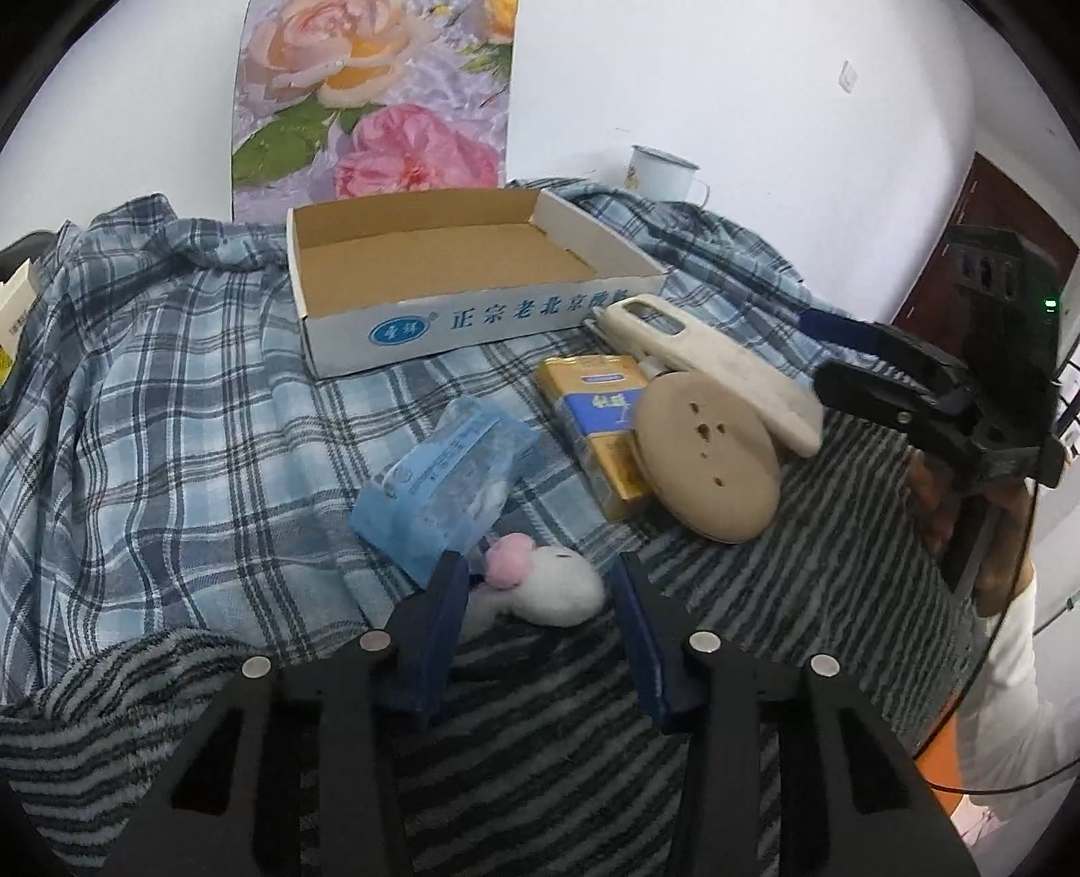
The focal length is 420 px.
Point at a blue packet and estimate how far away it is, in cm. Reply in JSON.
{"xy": [444, 494], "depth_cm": 13.1}
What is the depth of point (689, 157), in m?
0.587
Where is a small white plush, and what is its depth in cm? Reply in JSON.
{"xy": [549, 585], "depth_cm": 11.0}
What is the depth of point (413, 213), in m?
0.304
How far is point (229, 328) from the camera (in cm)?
20.5
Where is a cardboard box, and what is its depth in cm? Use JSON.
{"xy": [406, 275], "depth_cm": 26.7}
